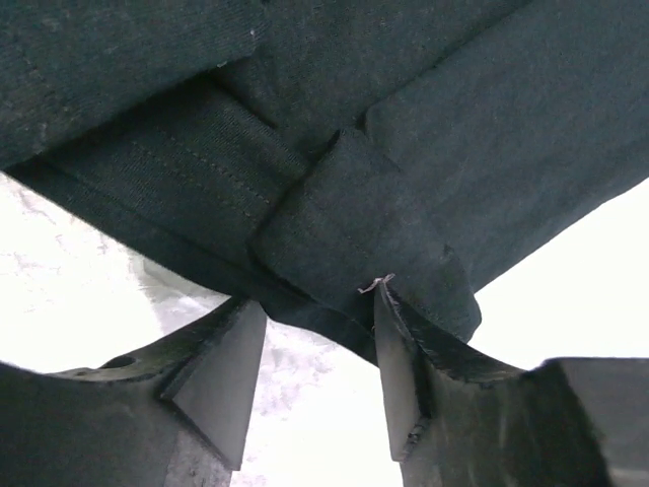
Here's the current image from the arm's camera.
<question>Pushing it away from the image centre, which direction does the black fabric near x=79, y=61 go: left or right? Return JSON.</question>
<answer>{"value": "left"}</answer>
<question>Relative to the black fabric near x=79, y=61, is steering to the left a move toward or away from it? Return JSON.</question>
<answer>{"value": "toward"}</answer>
